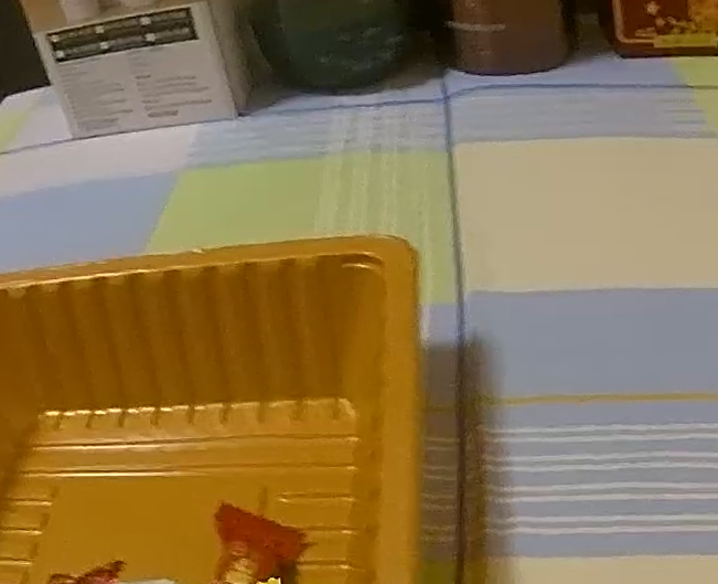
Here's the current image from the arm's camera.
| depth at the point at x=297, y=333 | 34.2 cm |
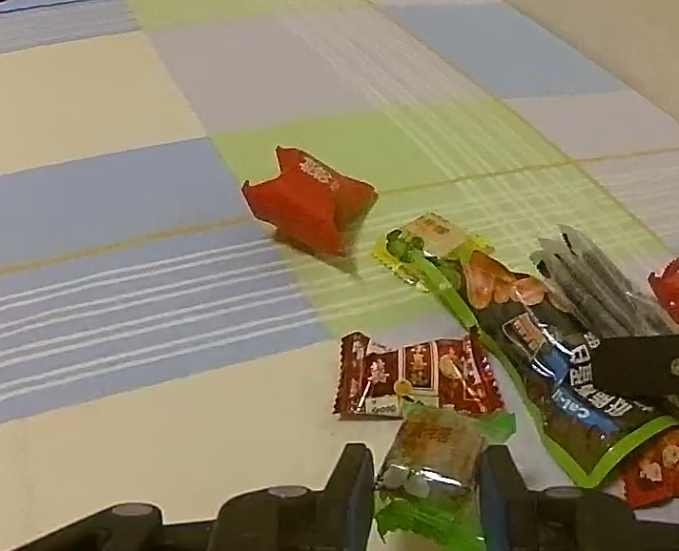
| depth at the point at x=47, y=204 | 30.4 cm |
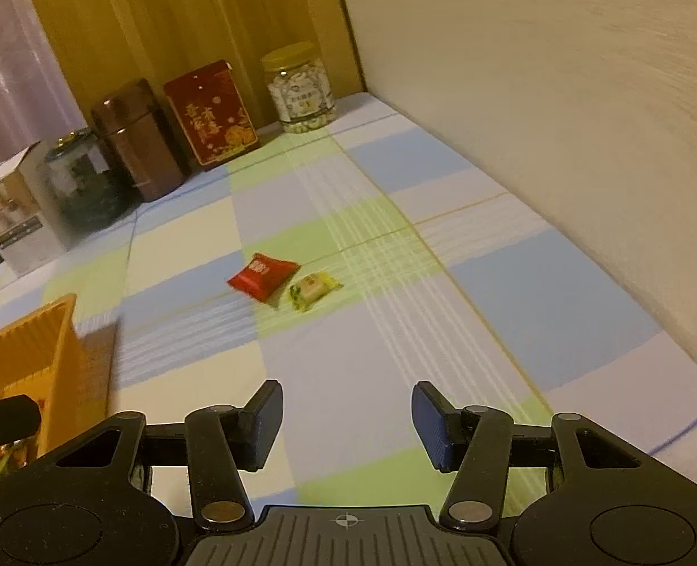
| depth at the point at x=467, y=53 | 39.1 cm |
